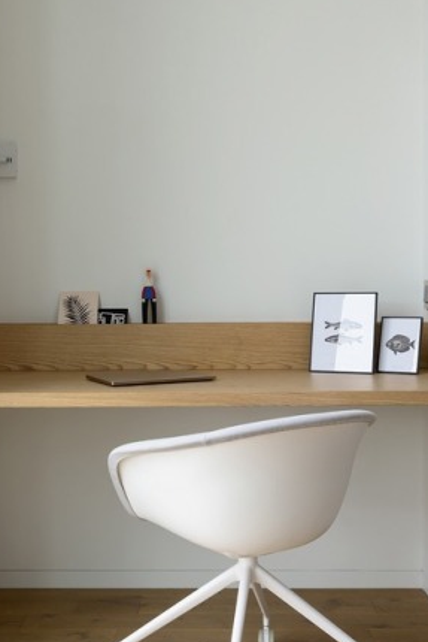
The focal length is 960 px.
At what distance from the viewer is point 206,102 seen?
9.84ft

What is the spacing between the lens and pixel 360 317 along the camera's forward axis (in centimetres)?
286

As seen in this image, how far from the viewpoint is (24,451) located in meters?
3.05

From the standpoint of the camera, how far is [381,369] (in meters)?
2.85

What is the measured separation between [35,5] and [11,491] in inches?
60.5

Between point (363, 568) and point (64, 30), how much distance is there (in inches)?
76.2

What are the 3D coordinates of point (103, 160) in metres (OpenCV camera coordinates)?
(-0.35, -0.51, 3.01)

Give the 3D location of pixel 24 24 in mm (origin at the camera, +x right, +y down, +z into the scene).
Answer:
(-598, -935, 2991)

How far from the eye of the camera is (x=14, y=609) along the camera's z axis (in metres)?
2.86

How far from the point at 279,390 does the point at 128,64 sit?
1260 mm

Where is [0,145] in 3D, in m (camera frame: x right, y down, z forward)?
(-0.67, -0.55, 3.00)

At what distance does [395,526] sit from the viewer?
3055mm

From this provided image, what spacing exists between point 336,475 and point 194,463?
0.32m

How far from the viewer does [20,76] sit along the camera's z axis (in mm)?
2999

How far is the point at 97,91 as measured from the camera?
3001 mm

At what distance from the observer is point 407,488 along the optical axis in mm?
3055

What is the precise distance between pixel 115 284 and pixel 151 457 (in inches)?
44.1

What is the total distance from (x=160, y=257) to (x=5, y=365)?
0.58m
